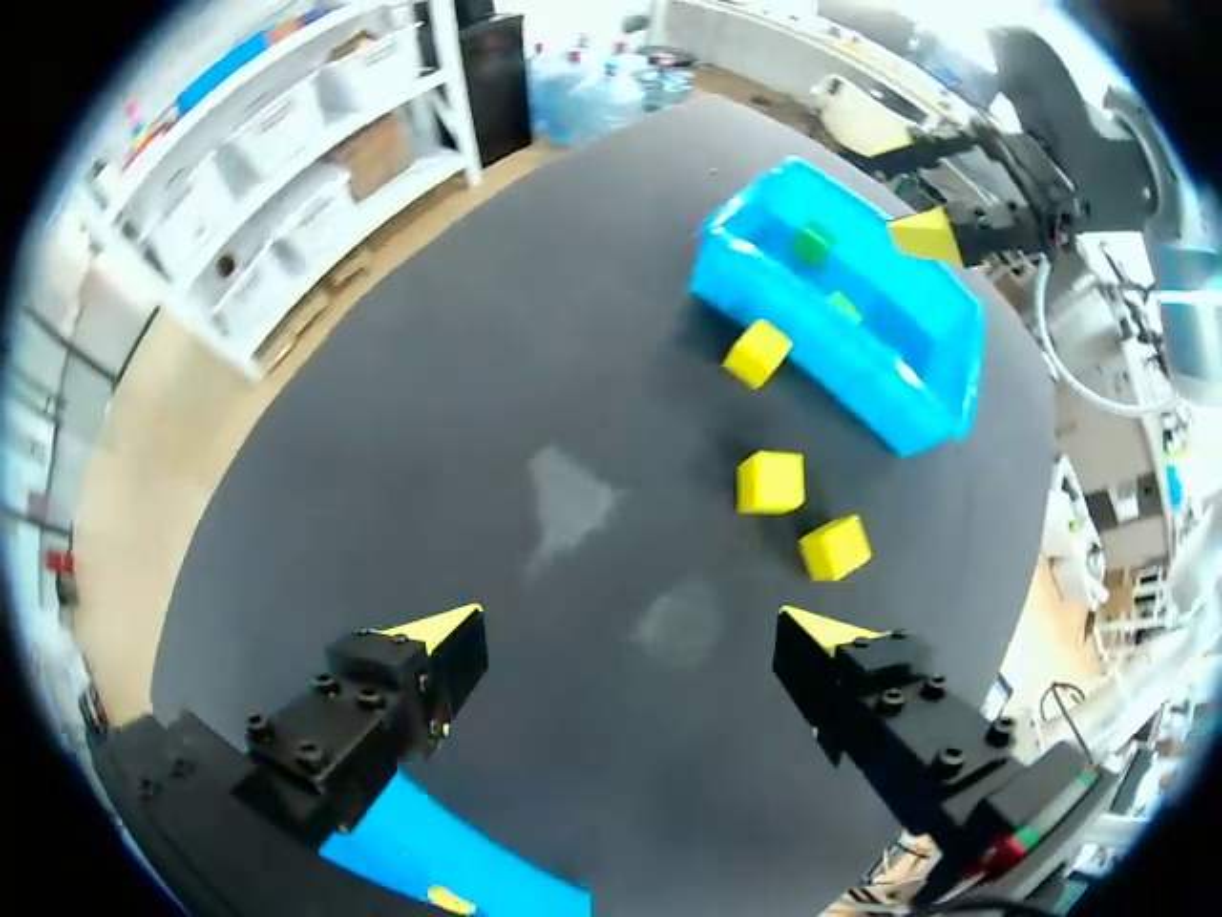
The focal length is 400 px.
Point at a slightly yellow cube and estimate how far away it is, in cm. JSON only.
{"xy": [770, 478], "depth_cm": 22.5}
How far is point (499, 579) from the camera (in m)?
0.226
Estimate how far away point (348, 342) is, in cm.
25.6
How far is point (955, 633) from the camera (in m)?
0.238
